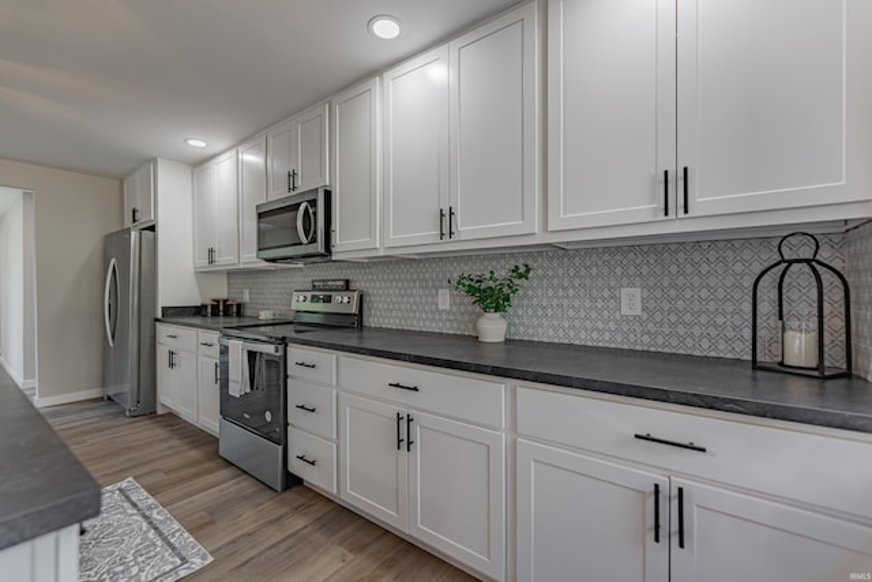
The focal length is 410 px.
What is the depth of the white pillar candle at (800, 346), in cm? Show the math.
Edges: (800, 330), (800, 368)
True span ≈ 12.1 cm
Span in pixels = 368 - 330 = 38 px
Distance = focal length * true span / span in pixels = 410 * 12.1 / 38 = 130.6 cm
